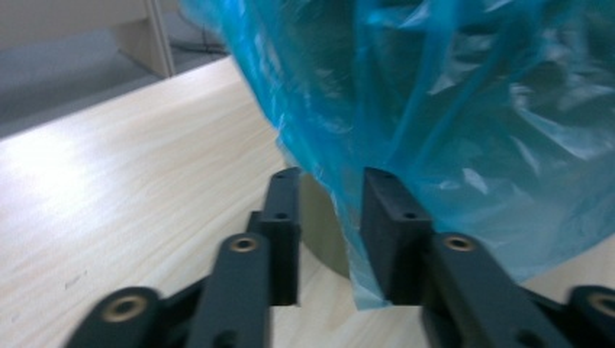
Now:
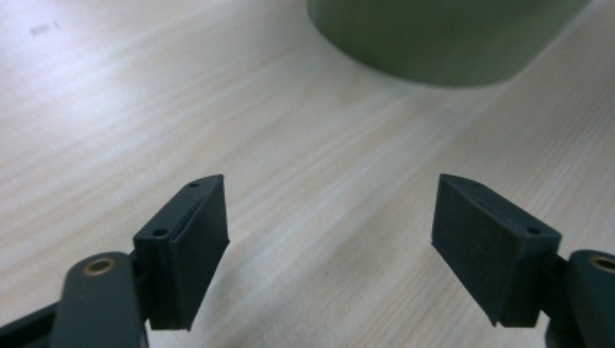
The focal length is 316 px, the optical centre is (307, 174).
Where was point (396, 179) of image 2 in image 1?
out of view
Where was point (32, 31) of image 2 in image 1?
[65, 285]
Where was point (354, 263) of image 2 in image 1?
out of view
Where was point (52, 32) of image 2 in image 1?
[82, 283]
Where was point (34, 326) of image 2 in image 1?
on the gripper
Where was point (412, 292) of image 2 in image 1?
out of view
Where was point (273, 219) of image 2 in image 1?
out of view
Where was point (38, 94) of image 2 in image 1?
out of view
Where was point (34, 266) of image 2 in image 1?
out of view
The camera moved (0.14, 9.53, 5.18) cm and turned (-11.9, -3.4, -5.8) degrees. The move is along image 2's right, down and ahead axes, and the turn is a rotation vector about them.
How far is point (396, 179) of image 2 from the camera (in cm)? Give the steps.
Match in image 1: out of view, so can't triangulate
Depth ~ 14.6 cm
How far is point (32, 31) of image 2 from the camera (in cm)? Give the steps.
Match in image 1: (65, 285)
Lens distortion: small
With the camera's turn undone = (65, 285) rotated by (11.9, 3.4, 5.8) degrees = (96, 191)
Shift in y = 191 - 31 = 160 px
Pixels from centre = 191 - 174 = 17 px
Depth = (focal length * move down - pixels from centre * move ahead) / shift = (316 * 9.53 - 17 * 5.18) / 160 = (3011.48 - 88.06) / 160 = 2923.42 / 160 = 18.3 cm
